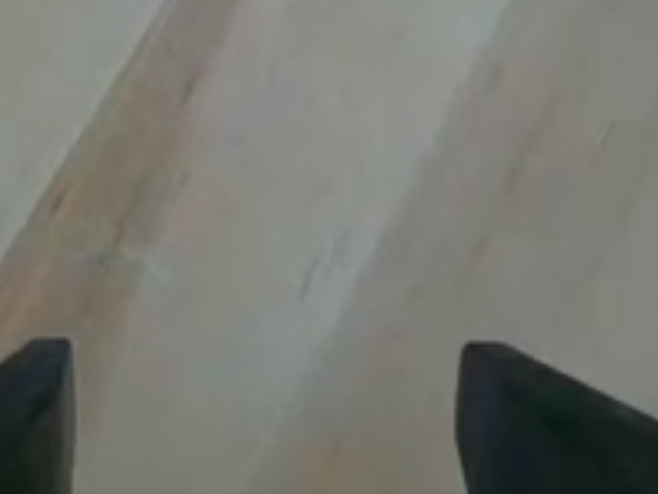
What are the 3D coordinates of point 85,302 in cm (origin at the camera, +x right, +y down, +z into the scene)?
(-3.5, 0.8, 15.4)

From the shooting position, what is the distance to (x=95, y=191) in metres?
0.16

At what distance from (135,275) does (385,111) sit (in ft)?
0.15

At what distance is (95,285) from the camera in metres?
0.15

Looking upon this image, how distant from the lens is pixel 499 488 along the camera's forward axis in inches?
3.90

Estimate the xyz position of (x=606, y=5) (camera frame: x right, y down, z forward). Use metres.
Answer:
(0.041, -0.037, 0.170)

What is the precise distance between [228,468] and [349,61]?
6.3 centimetres

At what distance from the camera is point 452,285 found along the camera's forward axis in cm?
15.9

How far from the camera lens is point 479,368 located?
0.346 feet

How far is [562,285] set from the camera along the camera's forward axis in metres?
0.16

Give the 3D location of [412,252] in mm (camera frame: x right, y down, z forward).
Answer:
(11, 1, 159)

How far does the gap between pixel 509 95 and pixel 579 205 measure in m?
0.02

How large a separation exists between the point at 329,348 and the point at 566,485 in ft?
0.23

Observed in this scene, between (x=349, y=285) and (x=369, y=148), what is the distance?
2.1 cm

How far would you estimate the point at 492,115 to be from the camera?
16.5 cm

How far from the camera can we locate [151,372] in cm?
15.3

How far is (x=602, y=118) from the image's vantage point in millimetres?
166

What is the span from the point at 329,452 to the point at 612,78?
0.07 meters
